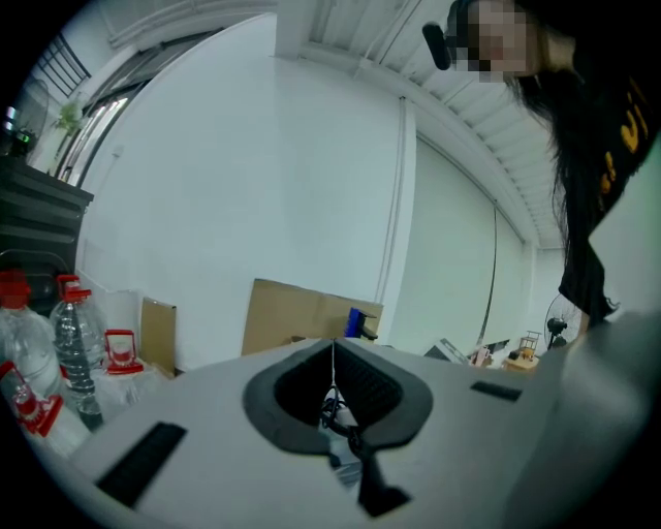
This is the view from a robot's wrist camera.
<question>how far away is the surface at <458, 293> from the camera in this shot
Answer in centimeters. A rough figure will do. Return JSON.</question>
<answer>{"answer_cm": 115}</answer>
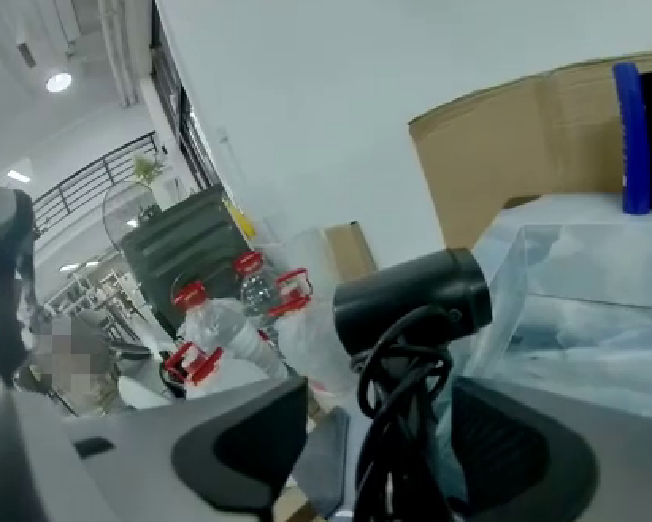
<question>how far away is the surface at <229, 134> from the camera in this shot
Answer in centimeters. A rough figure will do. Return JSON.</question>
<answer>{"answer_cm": 134}</answer>
